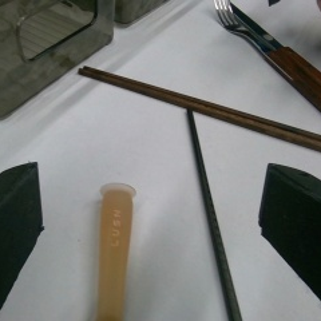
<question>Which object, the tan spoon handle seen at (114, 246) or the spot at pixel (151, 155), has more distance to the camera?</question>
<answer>spot at pixel (151, 155)</answer>
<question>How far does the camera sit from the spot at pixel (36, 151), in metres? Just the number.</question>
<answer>0.185</answer>
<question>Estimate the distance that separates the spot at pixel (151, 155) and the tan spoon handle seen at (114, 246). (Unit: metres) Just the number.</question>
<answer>0.077</answer>
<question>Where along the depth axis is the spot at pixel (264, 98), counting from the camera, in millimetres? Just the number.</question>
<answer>265</answer>
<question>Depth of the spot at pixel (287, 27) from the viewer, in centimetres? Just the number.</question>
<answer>35.7</answer>
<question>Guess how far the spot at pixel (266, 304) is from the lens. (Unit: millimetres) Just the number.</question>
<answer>156</answer>
